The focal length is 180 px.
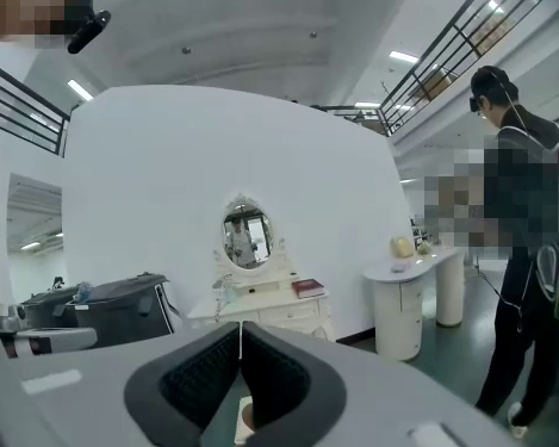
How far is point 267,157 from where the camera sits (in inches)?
64.69

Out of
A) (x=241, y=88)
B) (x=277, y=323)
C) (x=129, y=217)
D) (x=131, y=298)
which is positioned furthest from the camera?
(x=241, y=88)

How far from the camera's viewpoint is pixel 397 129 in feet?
11.137

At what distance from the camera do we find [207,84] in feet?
12.617

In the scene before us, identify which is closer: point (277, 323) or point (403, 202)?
point (277, 323)

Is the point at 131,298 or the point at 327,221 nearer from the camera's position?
the point at 131,298

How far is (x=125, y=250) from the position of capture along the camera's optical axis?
1314mm

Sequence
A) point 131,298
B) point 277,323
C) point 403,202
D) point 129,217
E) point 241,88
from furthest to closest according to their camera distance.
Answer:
point 241,88, point 403,202, point 129,217, point 277,323, point 131,298

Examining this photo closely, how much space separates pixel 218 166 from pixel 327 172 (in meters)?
1.017

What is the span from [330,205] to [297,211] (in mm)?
328

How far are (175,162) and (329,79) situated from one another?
4.982 meters

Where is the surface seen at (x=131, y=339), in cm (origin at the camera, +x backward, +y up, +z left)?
(-67.3, -64.6, 79.8)

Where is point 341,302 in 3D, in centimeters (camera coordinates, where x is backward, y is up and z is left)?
(-159.8, -71.9, -59.8)

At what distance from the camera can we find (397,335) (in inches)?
46.99

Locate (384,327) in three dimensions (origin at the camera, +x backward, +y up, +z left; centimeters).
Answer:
(-129.3, -82.0, -89.4)

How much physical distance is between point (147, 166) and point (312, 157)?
161.5 cm

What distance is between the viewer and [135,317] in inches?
28.47

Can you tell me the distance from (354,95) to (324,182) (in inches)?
175.96

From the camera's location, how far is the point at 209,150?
1.556m

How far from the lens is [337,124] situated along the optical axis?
184.9 cm

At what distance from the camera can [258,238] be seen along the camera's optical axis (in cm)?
158.6

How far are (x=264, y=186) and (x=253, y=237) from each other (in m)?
0.467

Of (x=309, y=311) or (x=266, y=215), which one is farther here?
(x=266, y=215)
